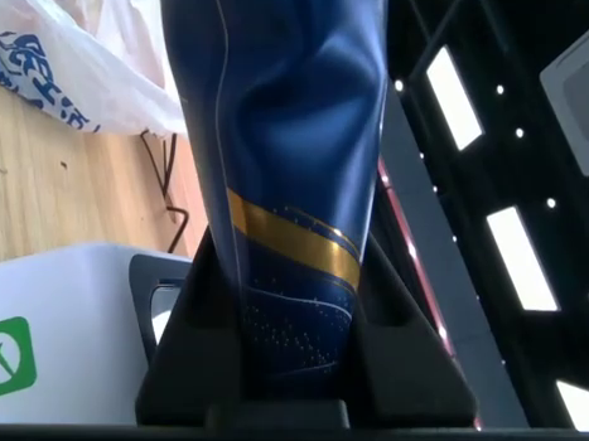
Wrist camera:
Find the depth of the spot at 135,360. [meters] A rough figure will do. Maybe 0.11 m.
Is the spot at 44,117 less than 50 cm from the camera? yep
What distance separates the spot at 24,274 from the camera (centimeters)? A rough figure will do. Roughly 10 cm.
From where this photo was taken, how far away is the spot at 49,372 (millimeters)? Maybe 99 mm.
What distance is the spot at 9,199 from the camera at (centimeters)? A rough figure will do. The camera is 17 cm from the spot at 9,199.
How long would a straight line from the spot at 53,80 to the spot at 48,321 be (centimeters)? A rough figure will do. That's roughly 15 cm.
